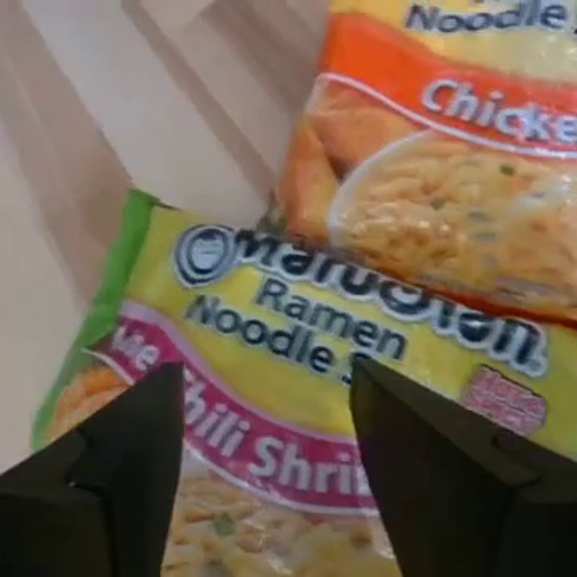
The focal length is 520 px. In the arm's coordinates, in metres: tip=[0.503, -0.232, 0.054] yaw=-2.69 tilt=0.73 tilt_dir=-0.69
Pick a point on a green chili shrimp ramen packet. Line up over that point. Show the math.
Green chili shrimp ramen packet: pixel (308, 390)
Going straight down, the gripper lands at: (291, 391)
Offset right in the image ≈ 0.004 m
Offset up in the image ≈ -0.001 m
Image right, in the arm's axes = (cos(yaw), sin(yaw)) = (cos(-2.69), sin(-2.69)) = (-0.900, -0.436)
Image up, in the arm's axes = (-sin(yaw), cos(yaw)) = (0.436, -0.900)
Move = offset right · image right + offset up · image up = 0.004 · (-0.900, -0.436) + (-0.001) · (0.436, -0.900) = (-0.004, -0.001) m
Target = tip + move = (0.503, -0.232) + (-0.004, -0.001) = (0.499, -0.233) m
Distance to move = √((-0.004)² + (-0.001)²) = 0.004 m
Lined up before the move (within 0.02 m)? 0.004 < 0.02, so yes
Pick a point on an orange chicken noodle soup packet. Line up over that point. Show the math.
Orange chicken noodle soup packet: pixel (529, 177)
Going straight down, the gripper lands at: (291, 391)
Offset right in the image ≈ 0.059 m
Offset up in the image ≈ 0.048 m
Image right, in the arm's axes = (cos(yaw), sin(yaw)) = (cos(-2.69), sin(-2.69)) = (-0.900, -0.436)
Image up, in the arm's axes = (-sin(yaw), cos(yaw)) = (0.436, -0.900)
Move = offset right · image right + offset up · image up = 0.059 · (-0.900, -0.436) + 0.048 · (0.436, -0.900) = (-0.032, -0.069) m
Target = tip + move = (0.503, -0.232) + (-0.032, -0.069) = (0.471, -0.301) m
Distance to move = √((-0.032)² + (-0.069)²) = 0.076 m
Lined up before the move (within 0.02 m)? 0.076 ≥ 0.02, so no
